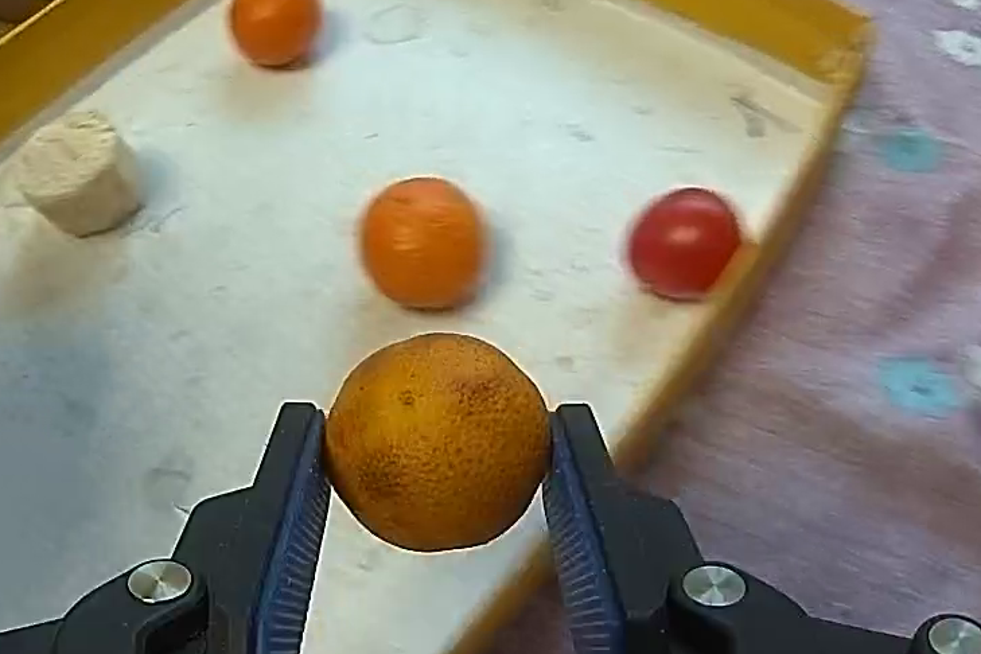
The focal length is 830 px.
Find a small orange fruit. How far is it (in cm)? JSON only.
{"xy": [420, 234], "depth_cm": 20.8}
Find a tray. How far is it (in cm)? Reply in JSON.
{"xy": [533, 41], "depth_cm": 28.9}
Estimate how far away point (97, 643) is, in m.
0.064
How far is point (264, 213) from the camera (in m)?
0.249
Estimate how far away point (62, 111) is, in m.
0.282
